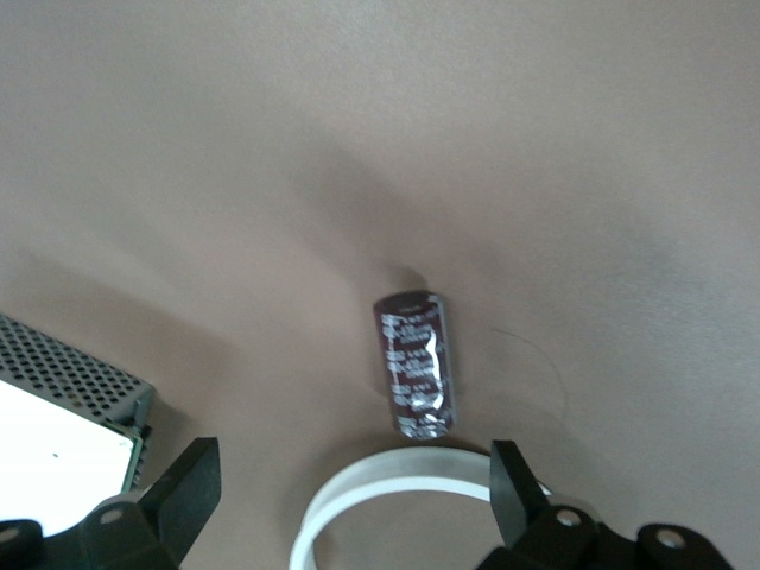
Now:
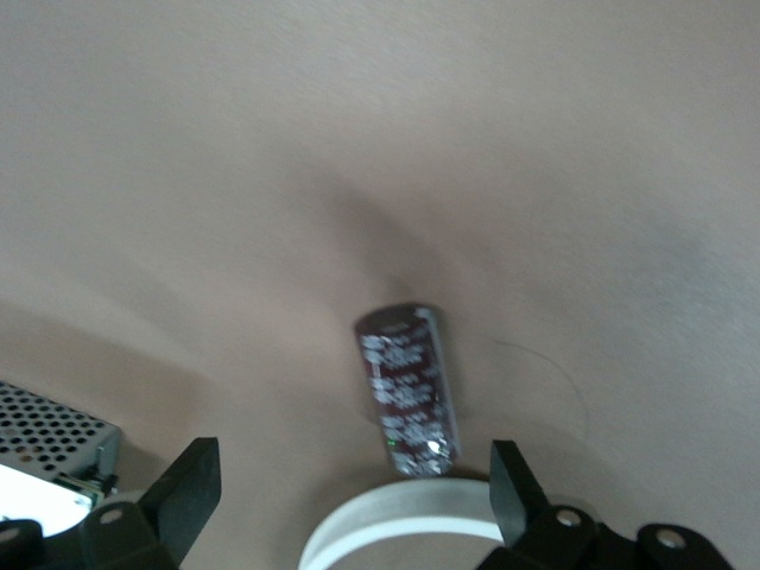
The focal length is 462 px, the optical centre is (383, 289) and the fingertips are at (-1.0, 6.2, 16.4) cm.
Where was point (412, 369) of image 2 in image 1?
[421, 345]
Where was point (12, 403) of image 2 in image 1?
[61, 357]
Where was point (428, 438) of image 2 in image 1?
[430, 406]
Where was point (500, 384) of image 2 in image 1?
[493, 365]
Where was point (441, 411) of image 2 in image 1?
[442, 383]
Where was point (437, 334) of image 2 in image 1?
[444, 317]
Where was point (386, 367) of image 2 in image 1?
[400, 342]
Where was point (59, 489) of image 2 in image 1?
[107, 432]
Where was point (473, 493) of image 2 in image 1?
[465, 461]
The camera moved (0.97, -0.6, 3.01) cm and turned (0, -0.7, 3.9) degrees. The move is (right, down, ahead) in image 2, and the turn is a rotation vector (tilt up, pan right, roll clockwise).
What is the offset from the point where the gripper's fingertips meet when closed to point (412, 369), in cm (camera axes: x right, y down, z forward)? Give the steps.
Same point in image 1: (421, 345)
Lens distortion: small
Corrected for the turn = (421, 345) rotated by (0, 0.7, -3.9) degrees = (430, 342)
Parallax in y = 342 − 369 = -27 px
Pixels from centre = 342 − 289 = 53 px
Depth = (focal length × move down − pixels from centre × move ahead) ÷ parallax = (462 × (-0.6) − 53 × 3.01) ÷ (-27) = (-277.2 − 159.53) ÷ (-27) = -436.73 ÷ (-27) = 16.2 cm
Right of the camera = (x − centre x) × depth ÷ focal length = (412 − 383) × 16.2 ÷ 462 = 1.0 cm
Down from the camera = (y − centre y) × depth ÷ focal length = (369 − 289) × 16.2 ÷ 462 = 2.8 cm
From the fingertips = (right, down, depth) − fingertips = (1.0, 2.8, 16.2) − (-1.0, 6.2, 16.4) = (2.0, -3.4, -0.2) cm
If I closed now, would that point be between the fingertips? no
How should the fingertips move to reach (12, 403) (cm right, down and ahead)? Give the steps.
Same point in image 1: (61, 357)
Lens distortion: small
Corrected for the turn = (61, 357) rotated by (0, 0.7, -3.9) degrees = (75, 378)
Parallax in x = 75 − 12 = 63 px
Pixels from centre = 75 − 383 = -308 px
Depth = (focal length × move right − pixels from centre × move ahead) ÷ parallax = (462 × 0.97 − (-308) × 3.01) ÷ 63 = (448.14 − (-927.08)) ÷ 63 = 1375.22 ÷ 63 = 21.8 cm
Right of the camera ≈ -17.7 cm
Down from the camera ≈ 5.4 cm
From the fingertips = (right, down, depth) − fingertips = (-17.7, 5.4, 21.8) − (-1.0, 6.2, 16.4) = (-16.7, -0.8, 5.4) cm
If I closed now, would that point be between the fingertips? no
